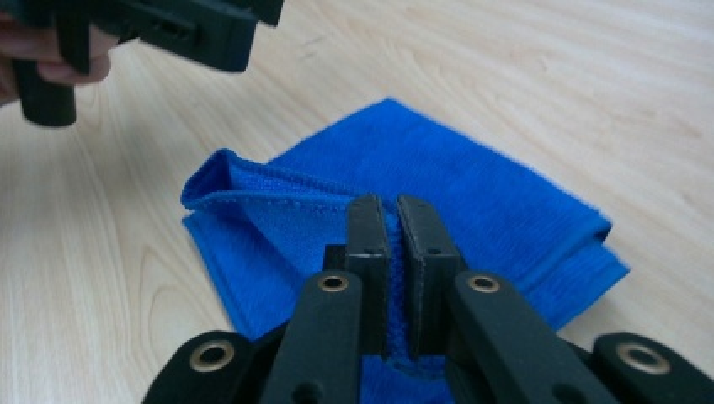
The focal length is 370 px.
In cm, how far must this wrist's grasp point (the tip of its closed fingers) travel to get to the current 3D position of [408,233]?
2.8

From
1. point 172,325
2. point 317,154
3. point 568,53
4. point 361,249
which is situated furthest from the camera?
point 568,53

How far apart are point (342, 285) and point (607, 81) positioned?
0.268 m

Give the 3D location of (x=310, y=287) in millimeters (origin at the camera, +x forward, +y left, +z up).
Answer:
(65, 8, -15)

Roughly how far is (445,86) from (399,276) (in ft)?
0.690

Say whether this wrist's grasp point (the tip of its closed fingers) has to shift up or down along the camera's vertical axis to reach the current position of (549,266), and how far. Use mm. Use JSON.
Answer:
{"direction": "down", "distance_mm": 18}

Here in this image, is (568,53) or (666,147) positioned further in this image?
(568,53)

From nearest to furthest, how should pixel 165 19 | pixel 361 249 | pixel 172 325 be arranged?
pixel 361 249 < pixel 165 19 < pixel 172 325

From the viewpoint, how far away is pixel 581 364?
0.157 ft

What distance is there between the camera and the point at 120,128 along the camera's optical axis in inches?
10.82

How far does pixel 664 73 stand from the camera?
24.6 cm

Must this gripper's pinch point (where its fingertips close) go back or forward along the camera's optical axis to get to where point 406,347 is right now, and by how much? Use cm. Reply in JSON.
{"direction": "back", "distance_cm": 3.3}

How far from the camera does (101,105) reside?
0.300m

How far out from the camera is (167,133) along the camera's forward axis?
0.264 metres

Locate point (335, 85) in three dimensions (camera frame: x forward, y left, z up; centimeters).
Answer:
(28.0, 1.6, 8.9)

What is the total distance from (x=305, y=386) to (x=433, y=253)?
39 mm

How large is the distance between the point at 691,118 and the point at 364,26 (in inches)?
9.98

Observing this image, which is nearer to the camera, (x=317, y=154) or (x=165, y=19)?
(x=165, y=19)

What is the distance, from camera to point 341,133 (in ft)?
0.666

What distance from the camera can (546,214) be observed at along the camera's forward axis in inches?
5.97

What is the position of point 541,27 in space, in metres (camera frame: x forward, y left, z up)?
(0.301, -0.154, 0.144)

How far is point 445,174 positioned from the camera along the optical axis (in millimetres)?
180

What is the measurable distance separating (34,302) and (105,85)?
21.5 centimetres

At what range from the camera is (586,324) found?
147 millimetres

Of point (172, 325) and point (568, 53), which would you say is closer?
point (172, 325)

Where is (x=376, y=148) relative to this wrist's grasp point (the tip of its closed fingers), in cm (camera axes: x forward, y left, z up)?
(8.4, -0.2, 3.5)

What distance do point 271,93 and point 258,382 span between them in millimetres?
257
